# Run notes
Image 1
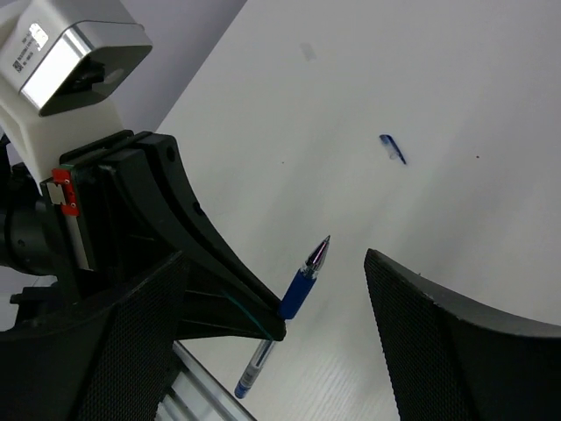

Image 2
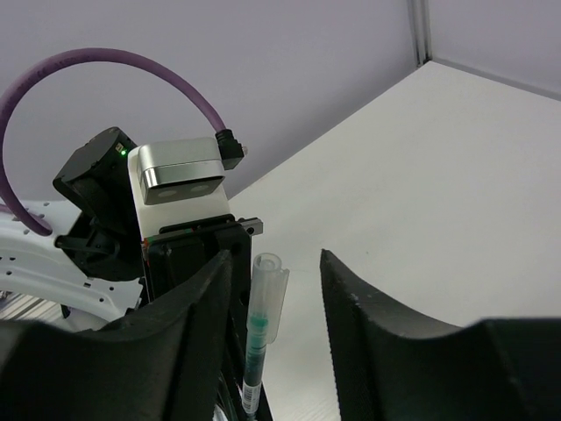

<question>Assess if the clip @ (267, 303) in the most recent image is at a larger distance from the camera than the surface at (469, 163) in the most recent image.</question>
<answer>no</answer>
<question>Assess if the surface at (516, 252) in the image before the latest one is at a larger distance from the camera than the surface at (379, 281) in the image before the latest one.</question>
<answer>yes</answer>
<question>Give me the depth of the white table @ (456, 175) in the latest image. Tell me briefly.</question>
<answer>Somewhere near 0.576 m.</answer>
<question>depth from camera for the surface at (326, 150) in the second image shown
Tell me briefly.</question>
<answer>Approximately 0.745 m.</answer>
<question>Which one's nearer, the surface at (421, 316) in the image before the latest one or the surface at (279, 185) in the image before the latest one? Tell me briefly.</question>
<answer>The closer one is the surface at (421, 316) in the image before the latest one.</answer>
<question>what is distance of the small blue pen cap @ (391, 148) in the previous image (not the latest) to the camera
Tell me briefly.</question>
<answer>About 0.400 m.</answer>
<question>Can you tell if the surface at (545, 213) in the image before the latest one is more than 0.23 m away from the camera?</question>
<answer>yes</answer>
